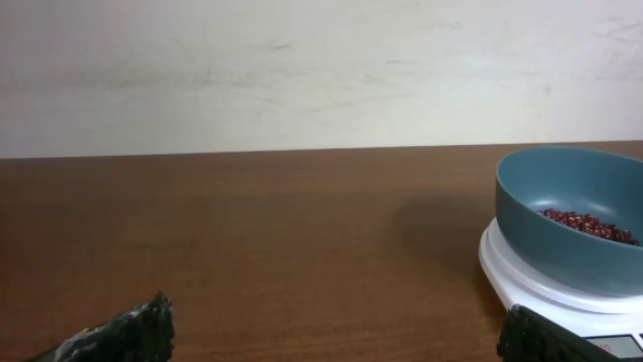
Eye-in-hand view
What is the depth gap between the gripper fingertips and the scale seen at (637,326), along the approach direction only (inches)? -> 5.0 inches
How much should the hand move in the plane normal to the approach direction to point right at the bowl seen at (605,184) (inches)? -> Right 10.4 inches, then down 2.8 inches
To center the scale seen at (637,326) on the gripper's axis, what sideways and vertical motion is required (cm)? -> Right 22.6 centimeters, then down 13.5 centimeters
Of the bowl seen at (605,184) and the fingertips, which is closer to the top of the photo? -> The bowl seen at (605,184)
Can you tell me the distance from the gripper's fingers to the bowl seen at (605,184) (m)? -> 0.372 meters
